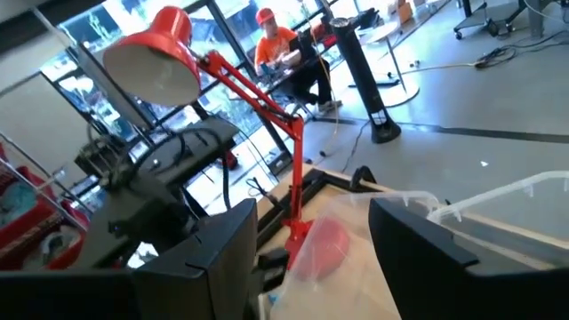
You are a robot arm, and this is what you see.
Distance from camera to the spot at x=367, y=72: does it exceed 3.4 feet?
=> yes
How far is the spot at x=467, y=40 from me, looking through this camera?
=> approx. 10.0 feet
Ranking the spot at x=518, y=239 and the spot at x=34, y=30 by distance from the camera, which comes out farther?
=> the spot at x=34, y=30
